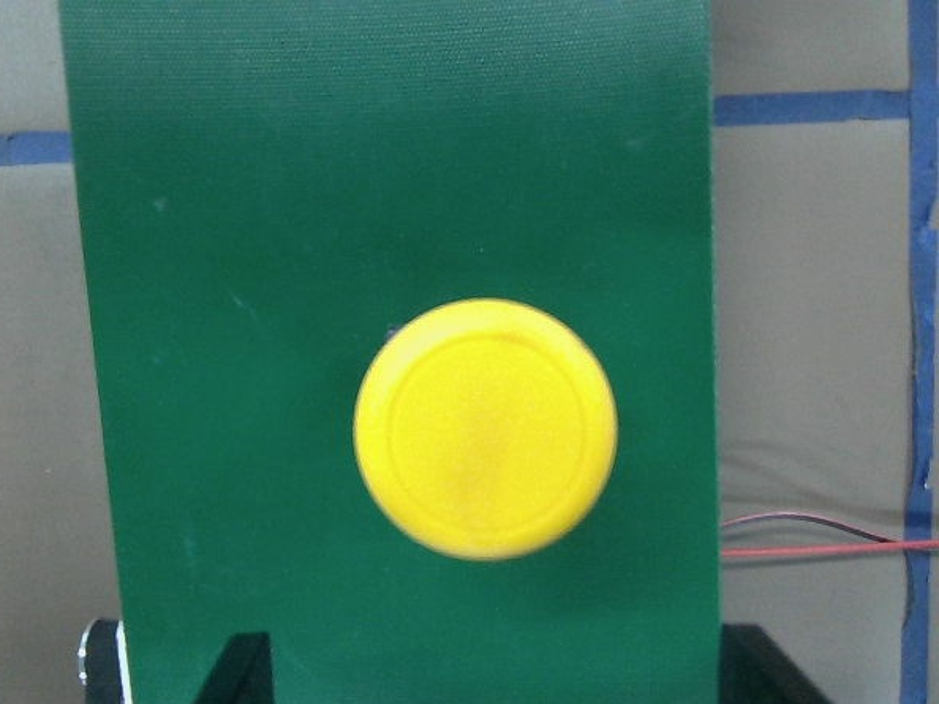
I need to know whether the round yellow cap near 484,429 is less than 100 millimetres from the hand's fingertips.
Yes.
